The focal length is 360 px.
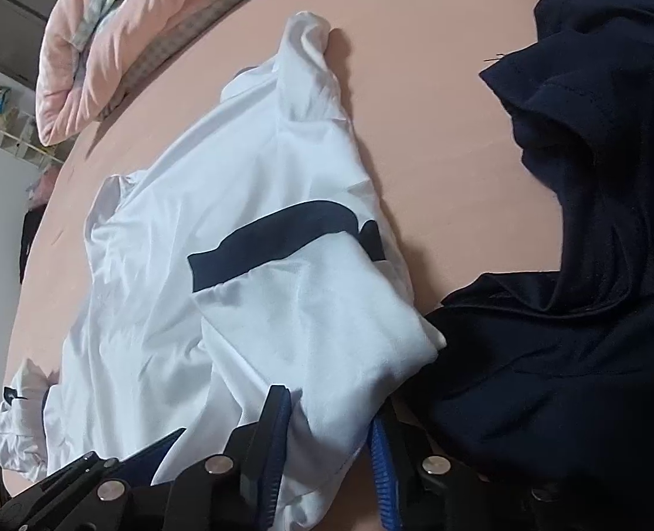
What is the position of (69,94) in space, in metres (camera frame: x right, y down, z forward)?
(-0.641, -0.451, 0.664)

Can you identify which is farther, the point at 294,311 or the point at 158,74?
the point at 158,74

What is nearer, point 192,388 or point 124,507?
point 124,507

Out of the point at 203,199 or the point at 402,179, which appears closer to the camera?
the point at 402,179

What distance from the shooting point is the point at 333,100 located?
0.699ft

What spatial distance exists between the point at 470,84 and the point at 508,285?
127mm

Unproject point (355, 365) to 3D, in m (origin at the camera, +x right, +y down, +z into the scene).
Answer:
(0.009, 0.030, 0.105)

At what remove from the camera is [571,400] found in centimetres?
8.1

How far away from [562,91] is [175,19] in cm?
76.0

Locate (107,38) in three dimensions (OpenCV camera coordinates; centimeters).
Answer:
(-45.1, -48.6, 54.0)

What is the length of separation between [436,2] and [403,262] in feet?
0.766

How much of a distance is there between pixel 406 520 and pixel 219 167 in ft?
0.863

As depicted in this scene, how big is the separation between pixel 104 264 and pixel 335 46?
32.4cm

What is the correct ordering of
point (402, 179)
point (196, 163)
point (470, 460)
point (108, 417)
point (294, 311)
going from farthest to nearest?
point (196, 163) → point (108, 417) → point (402, 179) → point (294, 311) → point (470, 460)

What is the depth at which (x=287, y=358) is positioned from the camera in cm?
12.4

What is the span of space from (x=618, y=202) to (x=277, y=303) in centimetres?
12.6

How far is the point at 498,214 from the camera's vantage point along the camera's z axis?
136 millimetres

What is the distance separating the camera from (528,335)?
0.334 feet

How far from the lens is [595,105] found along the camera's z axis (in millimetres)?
69

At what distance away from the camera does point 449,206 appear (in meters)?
0.151

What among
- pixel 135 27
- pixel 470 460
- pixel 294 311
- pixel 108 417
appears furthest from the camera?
pixel 135 27

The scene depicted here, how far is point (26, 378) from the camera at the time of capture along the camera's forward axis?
34.8 centimetres

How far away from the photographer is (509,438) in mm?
91
